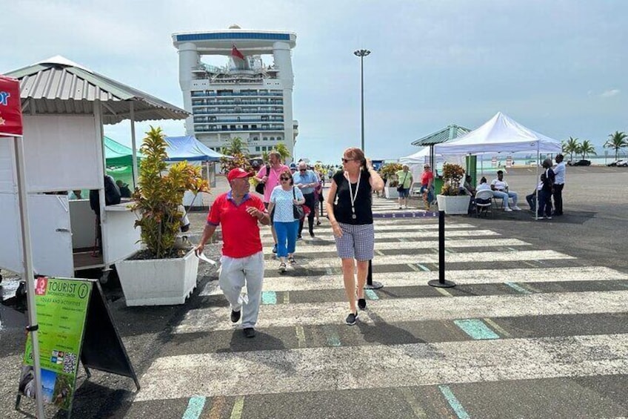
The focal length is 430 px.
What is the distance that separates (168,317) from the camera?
510cm

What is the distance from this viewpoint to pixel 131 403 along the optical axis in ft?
10.6

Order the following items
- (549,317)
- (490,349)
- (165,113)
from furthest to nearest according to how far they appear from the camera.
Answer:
1. (165,113)
2. (549,317)
3. (490,349)

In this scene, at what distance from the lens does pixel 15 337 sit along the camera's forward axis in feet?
15.3

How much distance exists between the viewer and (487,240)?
9641 millimetres

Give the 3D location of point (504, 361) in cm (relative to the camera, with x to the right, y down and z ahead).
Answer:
(167, 133, 380)

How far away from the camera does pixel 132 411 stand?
3127 mm

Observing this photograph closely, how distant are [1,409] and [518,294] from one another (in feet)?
18.3

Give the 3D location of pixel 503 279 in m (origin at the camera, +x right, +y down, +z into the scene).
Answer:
(2.79, 1.04, 6.37)

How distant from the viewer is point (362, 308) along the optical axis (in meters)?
5.07

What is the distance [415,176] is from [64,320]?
30.0 meters

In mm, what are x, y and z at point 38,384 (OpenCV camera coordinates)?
(-1846, 1170, 2895)

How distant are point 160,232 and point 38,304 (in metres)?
2.36

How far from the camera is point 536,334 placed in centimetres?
436

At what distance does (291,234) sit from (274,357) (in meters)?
3.47

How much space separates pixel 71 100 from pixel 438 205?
12.6 m

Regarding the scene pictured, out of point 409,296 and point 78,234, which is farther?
point 78,234

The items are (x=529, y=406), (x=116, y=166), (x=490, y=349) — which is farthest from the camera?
(x=116, y=166)

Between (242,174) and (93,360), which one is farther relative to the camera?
(242,174)

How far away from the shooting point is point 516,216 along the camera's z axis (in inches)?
544

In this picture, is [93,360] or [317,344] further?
[317,344]

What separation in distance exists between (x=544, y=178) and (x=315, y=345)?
457 inches

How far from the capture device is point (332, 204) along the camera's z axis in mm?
4891
